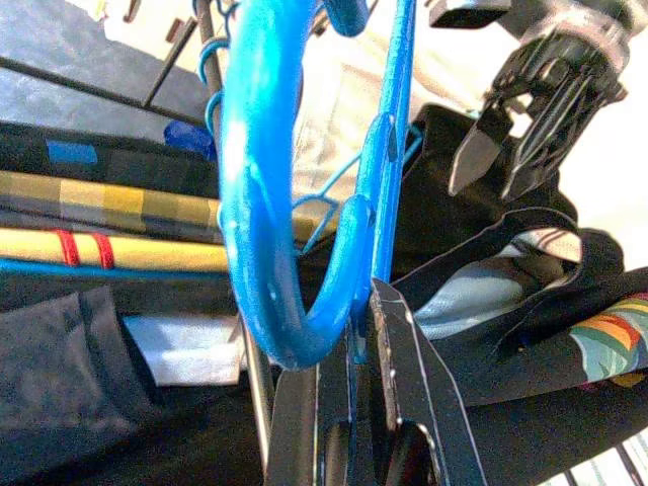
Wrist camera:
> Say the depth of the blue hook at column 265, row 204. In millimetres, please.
55 mm
